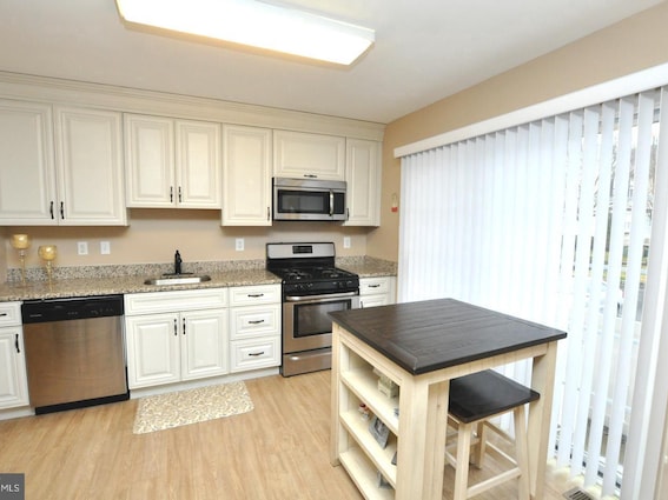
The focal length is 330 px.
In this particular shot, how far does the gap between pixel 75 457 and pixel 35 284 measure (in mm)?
1446

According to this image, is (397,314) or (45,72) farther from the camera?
(45,72)

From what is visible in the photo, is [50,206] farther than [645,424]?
Yes

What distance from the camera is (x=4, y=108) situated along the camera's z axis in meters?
2.30

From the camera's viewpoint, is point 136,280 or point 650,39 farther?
point 136,280

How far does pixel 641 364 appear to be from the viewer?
1633 mm

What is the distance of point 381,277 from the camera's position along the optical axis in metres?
3.45

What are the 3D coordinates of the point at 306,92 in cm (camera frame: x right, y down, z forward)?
(-23, -129, 269)

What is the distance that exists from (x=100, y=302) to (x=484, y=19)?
3.04 m

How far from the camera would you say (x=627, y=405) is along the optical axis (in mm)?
1731

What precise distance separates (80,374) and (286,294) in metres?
1.67

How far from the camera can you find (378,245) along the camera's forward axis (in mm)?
3834

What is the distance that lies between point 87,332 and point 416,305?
2368 millimetres

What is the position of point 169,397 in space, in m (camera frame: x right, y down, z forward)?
(-1.37, 1.22, 2.67)

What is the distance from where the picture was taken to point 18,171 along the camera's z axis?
93.5 inches

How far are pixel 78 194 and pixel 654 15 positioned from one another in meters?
3.73

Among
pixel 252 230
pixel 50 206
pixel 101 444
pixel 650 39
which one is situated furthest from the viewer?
pixel 252 230

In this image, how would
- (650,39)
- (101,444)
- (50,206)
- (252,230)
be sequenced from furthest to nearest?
(252,230), (50,206), (101,444), (650,39)

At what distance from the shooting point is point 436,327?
1.68 metres

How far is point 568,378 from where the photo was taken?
1.94 m

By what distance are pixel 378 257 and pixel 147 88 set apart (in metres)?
2.73

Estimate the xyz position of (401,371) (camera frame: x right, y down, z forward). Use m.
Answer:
(0.27, 0.50, 1.37)

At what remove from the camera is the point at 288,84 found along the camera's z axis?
2.52 metres
